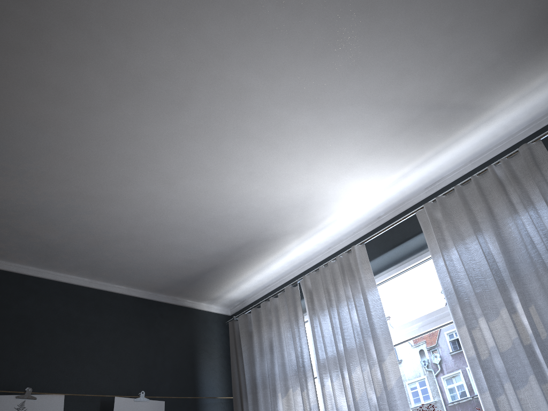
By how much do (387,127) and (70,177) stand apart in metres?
1.86

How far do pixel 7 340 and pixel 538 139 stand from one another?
11.6 ft

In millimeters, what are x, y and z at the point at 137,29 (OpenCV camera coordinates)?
(-584, -785, 2026)

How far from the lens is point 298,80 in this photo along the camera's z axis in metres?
2.37

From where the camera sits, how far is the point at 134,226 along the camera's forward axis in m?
3.25

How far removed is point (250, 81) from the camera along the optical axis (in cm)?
234

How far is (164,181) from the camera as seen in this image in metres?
2.89

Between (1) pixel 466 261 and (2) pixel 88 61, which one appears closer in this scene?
(2) pixel 88 61

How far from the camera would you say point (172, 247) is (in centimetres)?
354

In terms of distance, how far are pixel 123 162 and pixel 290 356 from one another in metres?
1.92

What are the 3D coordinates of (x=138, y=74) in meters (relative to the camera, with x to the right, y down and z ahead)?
(-0.63, -0.65, 2.22)

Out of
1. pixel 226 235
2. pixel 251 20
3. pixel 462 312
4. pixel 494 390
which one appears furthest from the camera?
pixel 226 235

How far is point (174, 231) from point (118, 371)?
1.20 meters

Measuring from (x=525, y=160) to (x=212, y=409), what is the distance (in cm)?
304

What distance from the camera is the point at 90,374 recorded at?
136 inches

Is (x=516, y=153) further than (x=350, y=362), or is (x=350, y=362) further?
(x=350, y=362)

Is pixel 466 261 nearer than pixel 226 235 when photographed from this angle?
Yes

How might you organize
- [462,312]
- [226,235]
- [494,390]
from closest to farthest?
[494,390] < [462,312] < [226,235]

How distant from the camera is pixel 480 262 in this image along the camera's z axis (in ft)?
8.82

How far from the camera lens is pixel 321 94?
2.46 m

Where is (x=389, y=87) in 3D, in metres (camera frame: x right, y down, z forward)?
(0.61, -0.66, 2.48)

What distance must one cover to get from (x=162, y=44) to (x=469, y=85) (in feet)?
5.25

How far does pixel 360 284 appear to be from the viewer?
3.23 m
